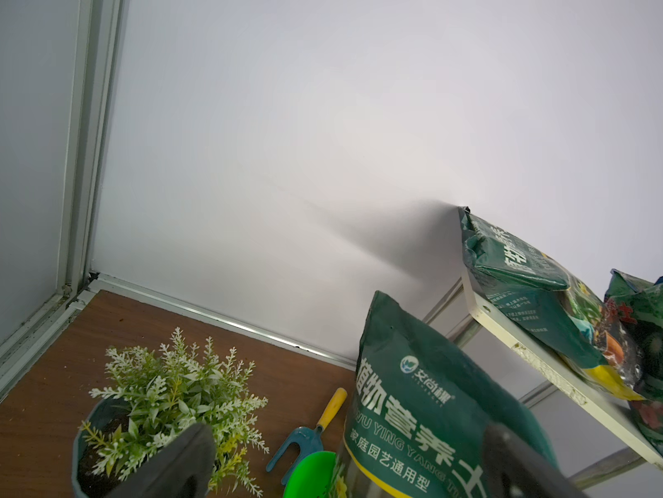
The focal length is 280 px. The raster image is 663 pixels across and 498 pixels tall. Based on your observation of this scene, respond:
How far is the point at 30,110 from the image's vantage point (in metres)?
0.32

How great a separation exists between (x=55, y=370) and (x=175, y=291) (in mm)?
196

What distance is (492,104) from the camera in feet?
1.39

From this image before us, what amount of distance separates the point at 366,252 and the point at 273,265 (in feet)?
0.58

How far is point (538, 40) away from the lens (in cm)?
38.7

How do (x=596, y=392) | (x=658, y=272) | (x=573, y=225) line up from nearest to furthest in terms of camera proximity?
(x=596, y=392)
(x=573, y=225)
(x=658, y=272)

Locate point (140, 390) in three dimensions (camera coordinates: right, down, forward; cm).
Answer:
(-16.6, 11.6, 24.5)

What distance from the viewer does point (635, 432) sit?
1.096 ft

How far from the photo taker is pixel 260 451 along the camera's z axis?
1.389 feet

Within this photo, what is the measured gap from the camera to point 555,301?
0.32 m

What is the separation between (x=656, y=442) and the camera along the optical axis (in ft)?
1.06

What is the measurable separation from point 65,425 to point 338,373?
0.45 metres

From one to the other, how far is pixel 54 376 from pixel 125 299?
146 millimetres

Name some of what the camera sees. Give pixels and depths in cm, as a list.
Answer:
- shelf (548,362): 34.5 cm
- basket (311,472): 34.9 cm

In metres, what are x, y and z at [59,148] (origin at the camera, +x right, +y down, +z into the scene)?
(-0.339, -0.117, 0.372)

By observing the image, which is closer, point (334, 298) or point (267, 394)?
point (267, 394)

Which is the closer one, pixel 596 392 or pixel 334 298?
pixel 596 392

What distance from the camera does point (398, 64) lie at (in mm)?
394
